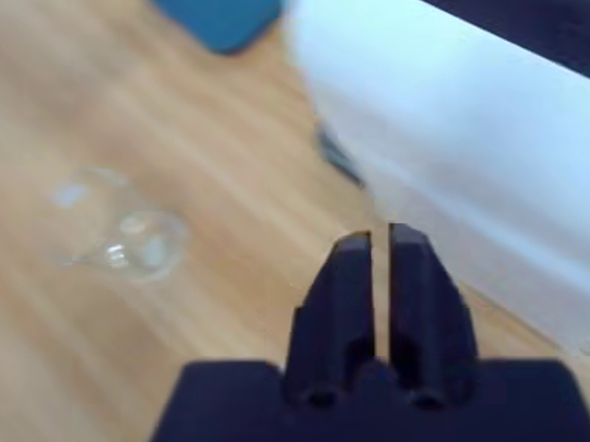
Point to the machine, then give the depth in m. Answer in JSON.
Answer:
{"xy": [543, 175], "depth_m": 0.142}

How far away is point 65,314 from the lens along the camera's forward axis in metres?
0.436

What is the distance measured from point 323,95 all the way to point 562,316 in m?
0.171

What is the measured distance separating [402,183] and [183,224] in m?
0.244

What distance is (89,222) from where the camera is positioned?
464 millimetres

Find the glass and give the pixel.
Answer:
[122,228]

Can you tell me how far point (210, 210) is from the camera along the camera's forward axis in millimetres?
423

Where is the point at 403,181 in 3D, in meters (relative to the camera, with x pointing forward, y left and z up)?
(0.237, -0.058, 0.021)

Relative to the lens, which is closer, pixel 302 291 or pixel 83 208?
pixel 302 291

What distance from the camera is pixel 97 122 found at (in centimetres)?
51.0

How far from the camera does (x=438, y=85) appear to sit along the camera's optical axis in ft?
0.519

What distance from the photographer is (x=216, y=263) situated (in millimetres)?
401

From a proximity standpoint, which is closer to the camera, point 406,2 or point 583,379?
point 406,2

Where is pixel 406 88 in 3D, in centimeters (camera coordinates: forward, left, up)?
(16.9, -4.2, 5.0)

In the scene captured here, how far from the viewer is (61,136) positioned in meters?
0.520

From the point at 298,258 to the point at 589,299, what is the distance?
236 mm

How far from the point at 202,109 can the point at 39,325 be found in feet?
0.813

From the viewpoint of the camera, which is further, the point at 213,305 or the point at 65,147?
the point at 65,147

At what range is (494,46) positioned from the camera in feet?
0.463
